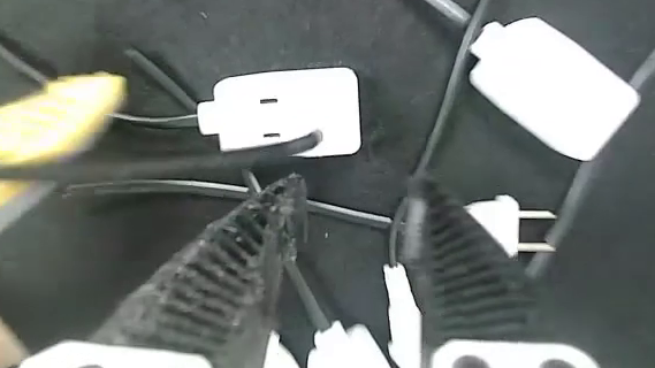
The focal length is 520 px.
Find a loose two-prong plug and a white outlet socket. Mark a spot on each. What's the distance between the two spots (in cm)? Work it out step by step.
Loose two-prong plug: pixel (504, 222), depth: about 19.9 cm
White outlet socket: pixel (289, 110), depth: about 18.1 cm
Offset in the image plane: about 9.0 cm
Depth offset = 19.9 - 18.1 = 1.8 cm
Total distance = sqrt(offset in the image plane^2 + depth offset^2) = sqrt(9.0^2 + 1.8^2) = 9.2 cm
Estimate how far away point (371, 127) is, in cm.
20.4
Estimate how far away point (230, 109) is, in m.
0.18
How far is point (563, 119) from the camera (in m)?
0.19
